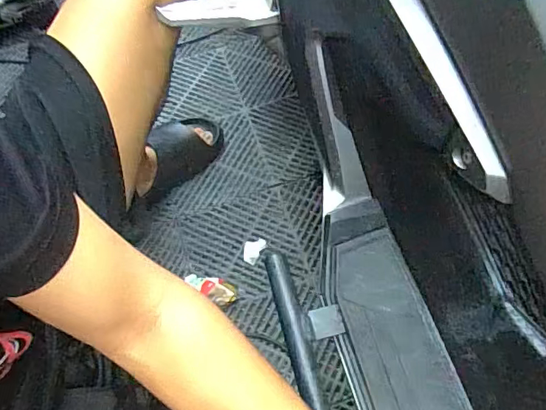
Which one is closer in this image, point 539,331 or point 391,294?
point 539,331

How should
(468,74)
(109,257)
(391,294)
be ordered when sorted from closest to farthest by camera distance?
1. (109,257)
2. (468,74)
3. (391,294)

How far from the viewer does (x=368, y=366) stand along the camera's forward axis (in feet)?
1.53

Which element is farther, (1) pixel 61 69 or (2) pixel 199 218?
(2) pixel 199 218

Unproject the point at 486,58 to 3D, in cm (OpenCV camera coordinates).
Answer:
(14.6, -10.0, 32.5)

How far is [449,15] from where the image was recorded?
0.33m

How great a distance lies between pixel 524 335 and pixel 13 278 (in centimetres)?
35.0

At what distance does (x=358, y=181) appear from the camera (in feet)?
1.68

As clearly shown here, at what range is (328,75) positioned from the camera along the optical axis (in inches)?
18.22

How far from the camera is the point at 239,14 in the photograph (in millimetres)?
510

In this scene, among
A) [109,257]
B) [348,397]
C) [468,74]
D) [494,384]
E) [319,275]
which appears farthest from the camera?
[319,275]

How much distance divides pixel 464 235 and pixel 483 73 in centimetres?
14.4

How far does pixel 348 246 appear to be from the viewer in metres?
0.50

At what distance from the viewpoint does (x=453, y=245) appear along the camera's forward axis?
0.43 m

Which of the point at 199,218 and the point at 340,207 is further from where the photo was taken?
the point at 199,218

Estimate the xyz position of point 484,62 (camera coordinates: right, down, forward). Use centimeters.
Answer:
(14.6, -9.8, 32.8)

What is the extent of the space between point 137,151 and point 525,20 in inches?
22.24

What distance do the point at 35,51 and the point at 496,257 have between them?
1.564ft

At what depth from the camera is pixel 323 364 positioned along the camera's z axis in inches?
30.01

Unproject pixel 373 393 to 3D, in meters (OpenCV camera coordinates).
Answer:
(0.097, 0.182, 0.459)

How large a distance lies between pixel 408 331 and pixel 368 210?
0.430 feet

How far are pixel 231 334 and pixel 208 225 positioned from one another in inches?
22.19

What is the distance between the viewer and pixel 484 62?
0.33m
